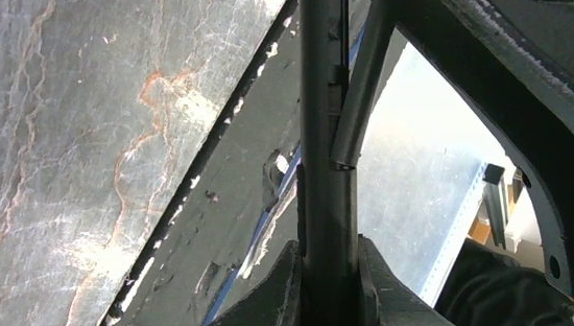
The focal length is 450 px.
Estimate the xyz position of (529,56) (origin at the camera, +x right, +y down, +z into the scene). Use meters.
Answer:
(0.047, -0.021, 0.083)

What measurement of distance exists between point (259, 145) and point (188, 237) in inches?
2.34

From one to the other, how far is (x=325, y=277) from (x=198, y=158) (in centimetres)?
13.0

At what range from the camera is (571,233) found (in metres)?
0.126

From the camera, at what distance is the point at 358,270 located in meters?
0.110

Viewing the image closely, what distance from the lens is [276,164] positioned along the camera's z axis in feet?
0.842

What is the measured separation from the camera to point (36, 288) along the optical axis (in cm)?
17.2

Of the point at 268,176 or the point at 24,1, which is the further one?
the point at 268,176

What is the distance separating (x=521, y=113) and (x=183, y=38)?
0.429 ft

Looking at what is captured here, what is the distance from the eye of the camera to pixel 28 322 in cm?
17.5

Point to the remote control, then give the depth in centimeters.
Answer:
[325,93], 9.8 centimeters

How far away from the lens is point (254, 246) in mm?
261

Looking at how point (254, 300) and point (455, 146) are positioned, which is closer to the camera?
point (254, 300)

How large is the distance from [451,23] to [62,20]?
120mm

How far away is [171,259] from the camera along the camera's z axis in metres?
0.220

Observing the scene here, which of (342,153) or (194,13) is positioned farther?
(194,13)

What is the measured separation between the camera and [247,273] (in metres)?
0.264

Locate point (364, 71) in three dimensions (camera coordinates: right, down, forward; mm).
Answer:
(17, -20, 98)
